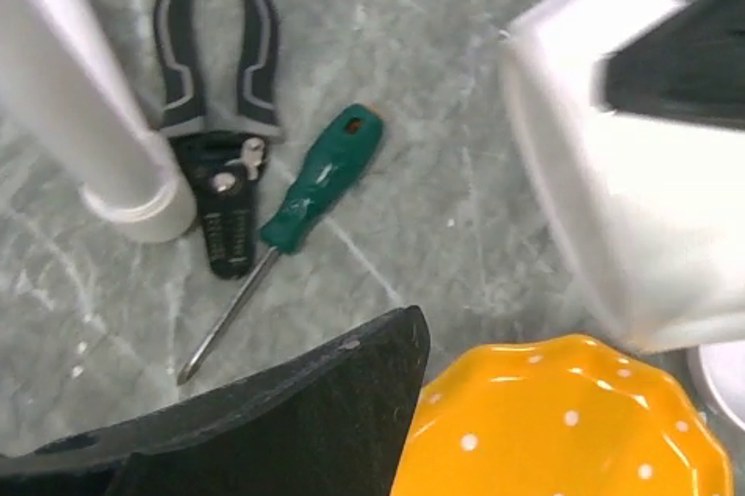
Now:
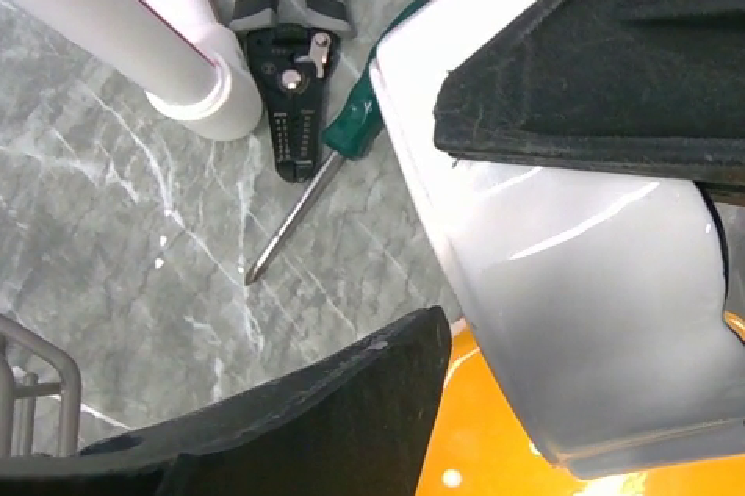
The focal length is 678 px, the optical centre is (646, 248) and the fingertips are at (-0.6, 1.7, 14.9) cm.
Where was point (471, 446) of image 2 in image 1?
out of view
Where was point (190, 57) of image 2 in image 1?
[138, 154]
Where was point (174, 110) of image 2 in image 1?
[114, 210]
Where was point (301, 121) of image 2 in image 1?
[234, 220]
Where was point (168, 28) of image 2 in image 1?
[122, 125]
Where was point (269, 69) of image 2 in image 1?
[201, 173]
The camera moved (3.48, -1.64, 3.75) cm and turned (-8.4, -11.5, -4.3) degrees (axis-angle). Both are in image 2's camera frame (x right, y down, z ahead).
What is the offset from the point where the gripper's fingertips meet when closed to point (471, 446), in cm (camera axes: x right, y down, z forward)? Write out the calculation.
Same point in image 1: out of view, so can't triangulate
Depth ≈ 29.5 cm
Right of the camera = (x - centre x) × depth / focal length = (471 - 646) × 29.5 / 678 = -7.6 cm
Down from the camera = (y - centre y) × depth / focal length = (446 - 248) × 29.5 / 678 = 8.6 cm
From the fingertips = (right, down, depth) - fingertips = (-7.6, 8.6, 29.5) - (-0.6, 1.7, 14.9) = (-7.0, 6.9, 14.6) cm
Between the fingers? no
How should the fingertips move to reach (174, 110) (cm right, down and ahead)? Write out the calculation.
Same point in image 1: (114, 210)
Lens distortion: small
Corrected for the turn = (114, 210) rotated by (8.4, 11.5, 4.3) degrees = (305, 88)
Parallax in x = 305 - 174 = 131 px
Pixels from centre = 305 - 646 = -341 px
Depth = (focal length × move right - pixels from centre × move ahead) / parallax = (678 × 3.48 - (-341) × 3.75) / 131 = (2359.44 - (-1278.75)) / 131 = 3638.19 / 131 = 27.8 cm
Right of the camera ≈ -19.6 cm
Down from the camera ≈ -5.7 cm
From the fingertips = (right, down, depth) - fingertips = (-19.6, -5.7, 27.8) - (-0.6, 1.7, 14.9) = (-19.0, -7.4, 12.9) cm
Between the fingers? no
